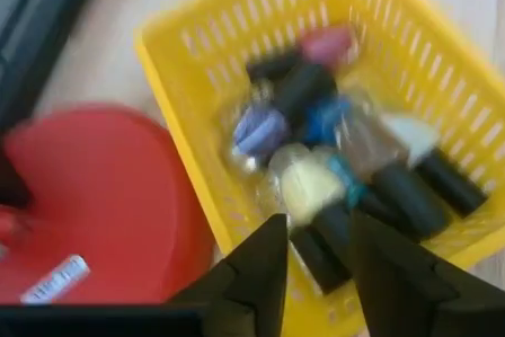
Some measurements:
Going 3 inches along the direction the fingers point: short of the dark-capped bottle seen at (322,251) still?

no

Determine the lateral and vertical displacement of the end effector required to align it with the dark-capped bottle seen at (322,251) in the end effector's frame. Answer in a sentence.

Lining up the fingers on the dark-capped bottle seen at (322,251) means moving them 0.1 inches to the right and 1.1 inches down.

